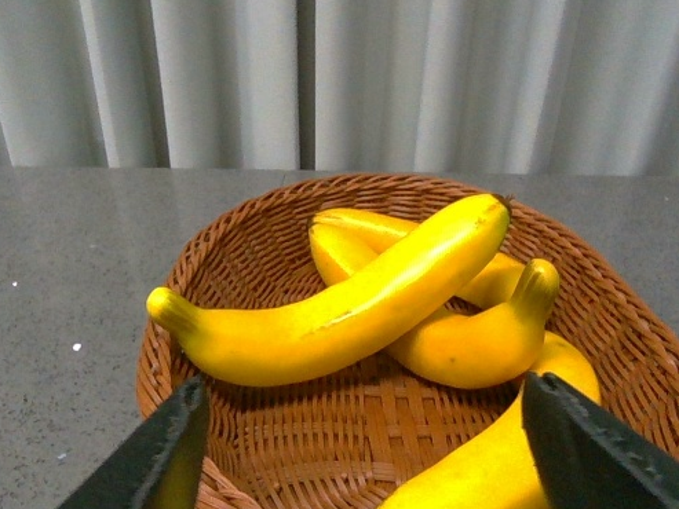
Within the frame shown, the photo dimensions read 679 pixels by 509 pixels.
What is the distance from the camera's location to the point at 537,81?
1.992 feet

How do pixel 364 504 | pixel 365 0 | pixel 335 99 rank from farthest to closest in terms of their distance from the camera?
pixel 335 99
pixel 365 0
pixel 364 504

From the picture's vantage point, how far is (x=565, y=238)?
0.364 metres

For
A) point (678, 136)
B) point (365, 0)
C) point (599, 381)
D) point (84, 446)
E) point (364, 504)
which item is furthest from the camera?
point (678, 136)

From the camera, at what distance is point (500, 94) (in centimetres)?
63.7

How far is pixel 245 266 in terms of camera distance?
0.382 metres

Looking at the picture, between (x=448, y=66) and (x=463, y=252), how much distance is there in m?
0.383

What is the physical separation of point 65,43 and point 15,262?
287 millimetres

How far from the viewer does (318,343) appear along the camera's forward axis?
10.80 inches

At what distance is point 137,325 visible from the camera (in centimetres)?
36.8

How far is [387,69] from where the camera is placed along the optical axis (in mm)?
619

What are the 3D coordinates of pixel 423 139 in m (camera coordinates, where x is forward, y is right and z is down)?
(0.649, 0.097, -0.134)

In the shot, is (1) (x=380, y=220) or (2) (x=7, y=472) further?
(1) (x=380, y=220)

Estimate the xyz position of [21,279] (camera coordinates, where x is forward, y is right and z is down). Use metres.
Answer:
(0.415, -0.251, 0.020)

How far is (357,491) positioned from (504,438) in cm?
7.2

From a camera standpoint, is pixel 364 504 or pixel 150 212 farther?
pixel 150 212

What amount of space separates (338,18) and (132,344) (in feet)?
1.300

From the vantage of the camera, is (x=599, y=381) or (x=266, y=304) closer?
(x=599, y=381)

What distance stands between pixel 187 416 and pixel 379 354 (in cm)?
26.4

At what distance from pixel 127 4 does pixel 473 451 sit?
56.1 cm

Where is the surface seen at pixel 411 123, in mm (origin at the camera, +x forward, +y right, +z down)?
(647, 82, -153)

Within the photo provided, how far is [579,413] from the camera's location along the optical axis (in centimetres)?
8.8

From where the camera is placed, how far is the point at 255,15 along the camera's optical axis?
570mm
